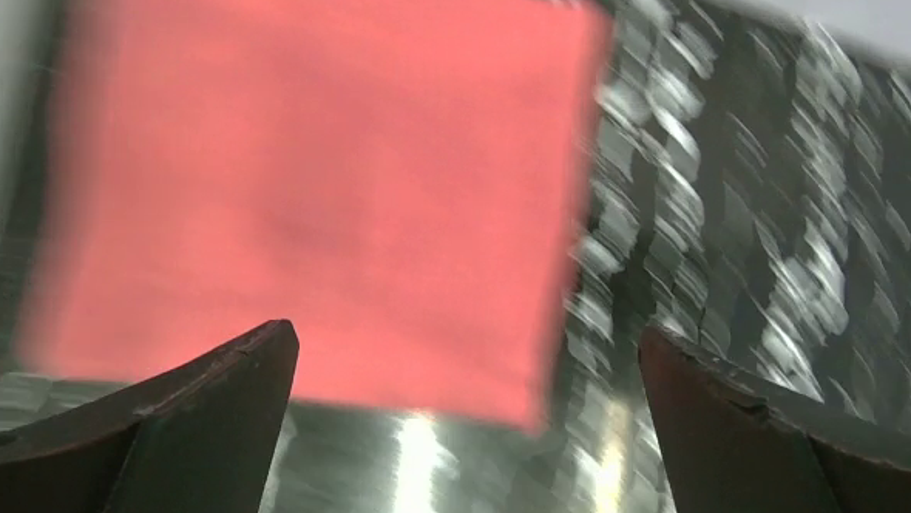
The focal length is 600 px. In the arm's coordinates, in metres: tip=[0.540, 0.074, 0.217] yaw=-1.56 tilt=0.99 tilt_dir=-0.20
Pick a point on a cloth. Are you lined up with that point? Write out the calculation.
Cloth: pixel (320, 127)
Going straight down, the gripper lands at: (358, 327)
Error right in the picture ≈ -0.026 m
Error up in the picture ≈ 0.113 m
Picture right, in the arm's axes = (cos(yaw), sin(yaw)) = (cos(-1.56), sin(-1.56)) = (0.011, -1.000)
Picture up, in the arm's axes = (-sin(yaw), cos(yaw)) = (1.000, 0.011)
Move = error right · picture right + error up · picture up = -0.026 · (0.011, -1.000) + 0.113 · (1.000, 0.011) = (0.113, 0.027) m
Target = tip + move = (0.540, 0.074) + (0.113, 0.027) = (0.653, 0.101) m
Length of the move = √(0.113² + 0.027²) = 0.116 m
Lined up (within 0.02 m)? 0.116 ≥ 0.02, so no
